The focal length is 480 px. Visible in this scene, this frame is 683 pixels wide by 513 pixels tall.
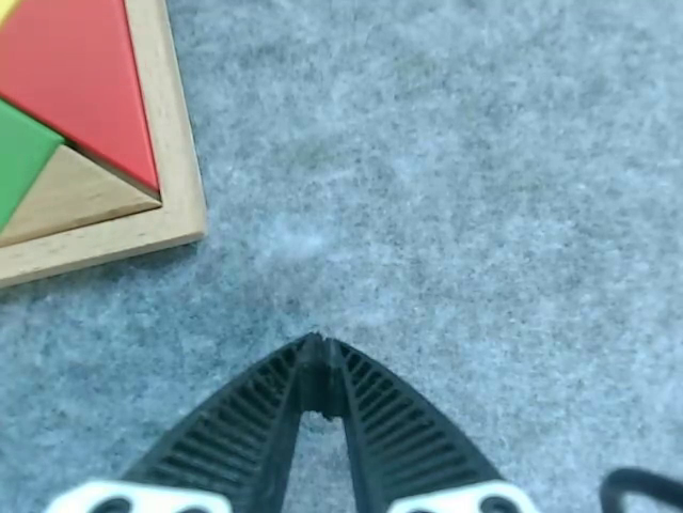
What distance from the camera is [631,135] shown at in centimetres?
14.0

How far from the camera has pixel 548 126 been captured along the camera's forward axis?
0.465 ft

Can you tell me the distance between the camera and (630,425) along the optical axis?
0.129 m

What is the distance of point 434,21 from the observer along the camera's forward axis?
0.485 ft

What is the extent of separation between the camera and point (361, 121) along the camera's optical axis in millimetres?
144

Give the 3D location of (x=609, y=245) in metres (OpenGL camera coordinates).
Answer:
(0.072, 0.003, -0.136)

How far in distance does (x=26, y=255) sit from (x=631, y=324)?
0.168 metres

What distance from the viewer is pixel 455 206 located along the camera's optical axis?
0.458ft

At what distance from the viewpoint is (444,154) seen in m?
0.142

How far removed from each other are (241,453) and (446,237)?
81 millimetres

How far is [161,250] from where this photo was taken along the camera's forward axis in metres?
0.140

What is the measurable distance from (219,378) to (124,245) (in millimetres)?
45

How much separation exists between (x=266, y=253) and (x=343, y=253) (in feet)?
0.073

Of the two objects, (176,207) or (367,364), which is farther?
(176,207)

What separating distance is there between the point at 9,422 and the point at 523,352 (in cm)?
14.5

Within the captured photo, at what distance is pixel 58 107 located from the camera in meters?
0.138

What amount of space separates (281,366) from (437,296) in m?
0.049

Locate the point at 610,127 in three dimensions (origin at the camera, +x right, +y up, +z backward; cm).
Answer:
(7.5, 3.8, -14.1)

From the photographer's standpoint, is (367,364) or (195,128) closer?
(367,364)

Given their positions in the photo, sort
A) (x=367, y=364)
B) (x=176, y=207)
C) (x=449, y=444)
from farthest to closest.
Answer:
(x=176, y=207) → (x=367, y=364) → (x=449, y=444)

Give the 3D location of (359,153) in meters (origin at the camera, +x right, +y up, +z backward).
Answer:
(0.002, 0.031, -0.143)

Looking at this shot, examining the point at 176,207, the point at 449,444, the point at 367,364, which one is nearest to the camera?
the point at 449,444
